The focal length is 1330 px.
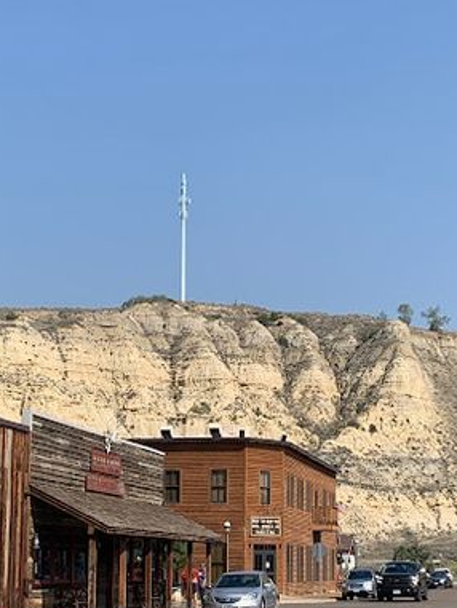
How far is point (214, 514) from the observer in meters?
64.6

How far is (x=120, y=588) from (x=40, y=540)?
2.51 metres

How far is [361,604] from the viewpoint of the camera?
56.1 meters

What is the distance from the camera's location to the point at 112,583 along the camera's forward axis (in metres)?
42.6

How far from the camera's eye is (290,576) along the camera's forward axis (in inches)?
2679

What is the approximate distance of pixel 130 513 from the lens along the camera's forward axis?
39.8 metres

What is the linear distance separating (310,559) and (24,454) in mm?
44162

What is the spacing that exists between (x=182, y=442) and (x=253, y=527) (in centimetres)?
540

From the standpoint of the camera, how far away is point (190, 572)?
45.8 m

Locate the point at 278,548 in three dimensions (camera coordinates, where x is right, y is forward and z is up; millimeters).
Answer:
(2505, 65705, -12175)

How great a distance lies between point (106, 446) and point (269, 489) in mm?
25626

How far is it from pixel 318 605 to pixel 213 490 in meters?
11.6

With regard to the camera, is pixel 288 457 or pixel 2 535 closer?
pixel 2 535

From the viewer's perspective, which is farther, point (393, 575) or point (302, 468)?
point (302, 468)

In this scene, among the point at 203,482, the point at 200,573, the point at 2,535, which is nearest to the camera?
the point at 2,535

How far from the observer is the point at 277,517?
65.5 m

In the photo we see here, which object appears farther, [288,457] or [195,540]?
[288,457]

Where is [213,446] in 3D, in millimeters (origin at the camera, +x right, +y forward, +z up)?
(-746, 64991, -6981)

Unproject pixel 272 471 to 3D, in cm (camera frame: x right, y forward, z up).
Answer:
(219, 6596, -837)

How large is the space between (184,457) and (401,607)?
17.6m

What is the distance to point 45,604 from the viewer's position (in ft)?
115

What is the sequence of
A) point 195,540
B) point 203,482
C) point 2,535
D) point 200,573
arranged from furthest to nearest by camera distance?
1. point 203,482
2. point 200,573
3. point 195,540
4. point 2,535

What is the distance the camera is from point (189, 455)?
214 ft
